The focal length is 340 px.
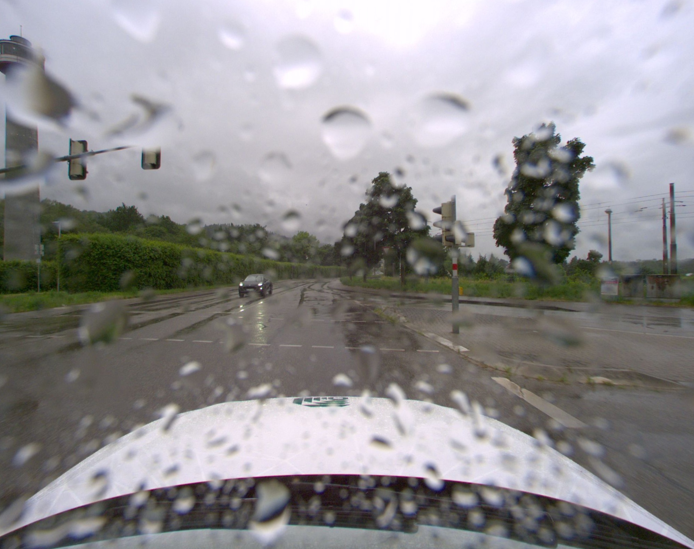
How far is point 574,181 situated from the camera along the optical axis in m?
19.2

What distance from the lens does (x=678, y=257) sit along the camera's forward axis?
2343cm

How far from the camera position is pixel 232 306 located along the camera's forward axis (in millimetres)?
15419

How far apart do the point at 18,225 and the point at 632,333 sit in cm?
7798

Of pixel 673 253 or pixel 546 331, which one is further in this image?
pixel 673 253

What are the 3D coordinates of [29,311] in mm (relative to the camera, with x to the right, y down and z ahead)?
(-13794, 1607, 13506)

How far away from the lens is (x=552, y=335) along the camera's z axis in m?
8.56

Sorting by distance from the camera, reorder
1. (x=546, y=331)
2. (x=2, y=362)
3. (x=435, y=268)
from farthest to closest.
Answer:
(x=435, y=268)
(x=546, y=331)
(x=2, y=362)

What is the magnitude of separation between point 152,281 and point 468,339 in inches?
965

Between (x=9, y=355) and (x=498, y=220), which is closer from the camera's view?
(x=9, y=355)

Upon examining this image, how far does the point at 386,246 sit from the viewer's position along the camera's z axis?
25.1 m

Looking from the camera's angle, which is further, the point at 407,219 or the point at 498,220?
the point at 407,219

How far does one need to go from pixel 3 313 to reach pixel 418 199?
2639cm

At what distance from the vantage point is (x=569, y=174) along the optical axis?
60.1 ft

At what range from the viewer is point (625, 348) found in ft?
23.5

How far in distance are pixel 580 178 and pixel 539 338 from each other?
1588 centimetres

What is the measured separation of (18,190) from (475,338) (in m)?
76.5

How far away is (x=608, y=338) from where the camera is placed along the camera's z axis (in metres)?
8.29

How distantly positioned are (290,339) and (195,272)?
26.7 meters

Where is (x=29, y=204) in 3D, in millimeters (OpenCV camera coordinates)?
(-55959, -12153, 54323)

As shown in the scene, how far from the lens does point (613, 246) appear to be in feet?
58.8

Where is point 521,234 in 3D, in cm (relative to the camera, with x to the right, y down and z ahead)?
(982, -225, 2035)

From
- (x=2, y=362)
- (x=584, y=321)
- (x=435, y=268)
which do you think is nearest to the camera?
(x=2, y=362)
